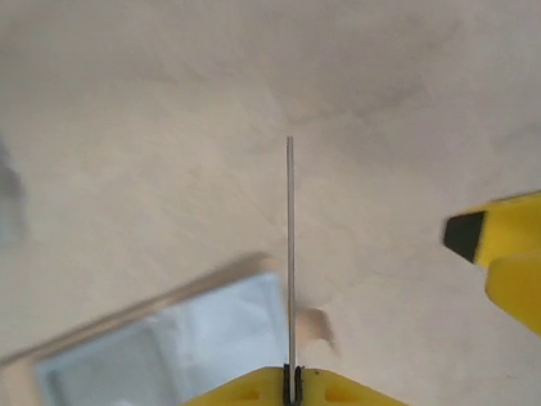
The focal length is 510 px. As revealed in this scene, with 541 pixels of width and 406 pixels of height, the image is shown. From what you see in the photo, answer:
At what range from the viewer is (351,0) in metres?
0.386

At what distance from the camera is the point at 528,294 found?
0.157m

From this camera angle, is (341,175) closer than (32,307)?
No

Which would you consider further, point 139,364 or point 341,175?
point 341,175

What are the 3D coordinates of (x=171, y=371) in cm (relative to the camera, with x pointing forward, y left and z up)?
(26.8, 5.2, -8.9)

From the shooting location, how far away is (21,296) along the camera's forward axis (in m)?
0.238

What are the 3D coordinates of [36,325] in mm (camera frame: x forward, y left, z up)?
(240, 110, -58)

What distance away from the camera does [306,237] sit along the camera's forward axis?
33.9 cm

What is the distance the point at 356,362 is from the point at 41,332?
0.211 metres

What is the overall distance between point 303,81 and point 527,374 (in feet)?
1.216

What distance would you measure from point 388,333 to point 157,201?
0.672ft

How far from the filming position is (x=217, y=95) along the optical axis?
0.309m

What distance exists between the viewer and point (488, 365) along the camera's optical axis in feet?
1.474

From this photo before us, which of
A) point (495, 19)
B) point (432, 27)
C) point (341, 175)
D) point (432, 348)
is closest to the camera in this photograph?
point (341, 175)

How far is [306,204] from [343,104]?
8.5 centimetres

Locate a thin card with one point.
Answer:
[291,256]

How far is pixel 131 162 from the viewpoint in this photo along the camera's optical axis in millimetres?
274

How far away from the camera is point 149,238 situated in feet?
0.906
